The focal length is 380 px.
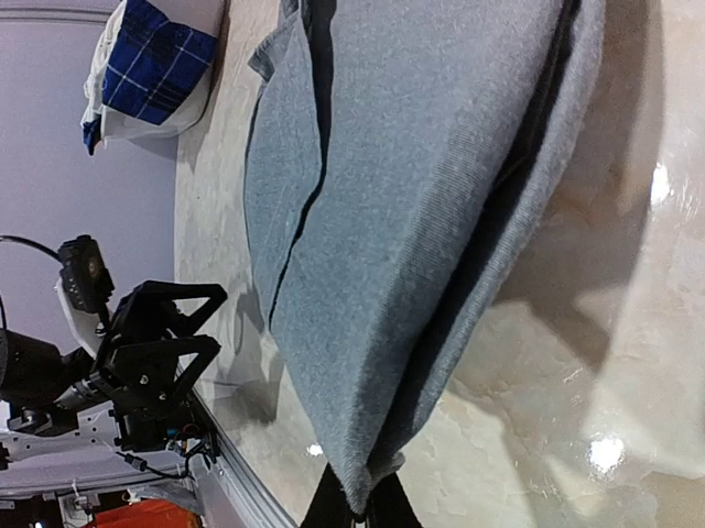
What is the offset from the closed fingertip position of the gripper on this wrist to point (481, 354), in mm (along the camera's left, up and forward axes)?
(-50, 15, 50)

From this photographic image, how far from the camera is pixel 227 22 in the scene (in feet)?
1.405

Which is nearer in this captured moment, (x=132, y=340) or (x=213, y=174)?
(x=132, y=340)

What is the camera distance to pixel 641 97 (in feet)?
0.285

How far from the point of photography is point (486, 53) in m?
0.086

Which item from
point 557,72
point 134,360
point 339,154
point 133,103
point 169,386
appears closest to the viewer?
point 557,72

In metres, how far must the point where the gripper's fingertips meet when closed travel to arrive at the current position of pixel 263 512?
0.378

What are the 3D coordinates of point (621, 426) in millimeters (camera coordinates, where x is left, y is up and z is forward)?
(-89, -54, 95)

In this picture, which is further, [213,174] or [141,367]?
[213,174]

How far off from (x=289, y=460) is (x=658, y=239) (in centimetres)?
31.1

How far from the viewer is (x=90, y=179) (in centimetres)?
60.1

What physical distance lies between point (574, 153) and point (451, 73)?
5.1 cm

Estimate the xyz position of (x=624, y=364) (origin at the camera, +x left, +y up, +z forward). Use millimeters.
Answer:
(-87, -33, 97)

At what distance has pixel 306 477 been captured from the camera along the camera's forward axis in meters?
0.269

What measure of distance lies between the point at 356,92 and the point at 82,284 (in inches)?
8.81

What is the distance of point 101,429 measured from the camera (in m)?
0.439

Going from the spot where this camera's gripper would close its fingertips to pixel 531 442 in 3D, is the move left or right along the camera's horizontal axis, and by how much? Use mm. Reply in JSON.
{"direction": "right", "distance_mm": 67}

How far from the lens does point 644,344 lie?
91 millimetres

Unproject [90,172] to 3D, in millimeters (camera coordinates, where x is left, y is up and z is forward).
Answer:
(517, 178, 599)

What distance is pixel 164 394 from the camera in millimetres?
250

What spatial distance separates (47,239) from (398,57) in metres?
0.740

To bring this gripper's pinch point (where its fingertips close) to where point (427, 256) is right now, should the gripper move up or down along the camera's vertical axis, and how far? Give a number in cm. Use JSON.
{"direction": "up", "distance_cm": 5.4}

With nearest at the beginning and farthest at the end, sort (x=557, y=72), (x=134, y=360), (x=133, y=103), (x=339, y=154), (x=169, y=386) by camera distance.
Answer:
(x=557, y=72) → (x=339, y=154) → (x=134, y=360) → (x=169, y=386) → (x=133, y=103)

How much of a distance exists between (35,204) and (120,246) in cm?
20.2

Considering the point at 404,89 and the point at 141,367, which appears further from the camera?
the point at 141,367

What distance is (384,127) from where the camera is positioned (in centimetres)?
12.6

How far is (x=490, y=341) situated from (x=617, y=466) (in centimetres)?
7.1
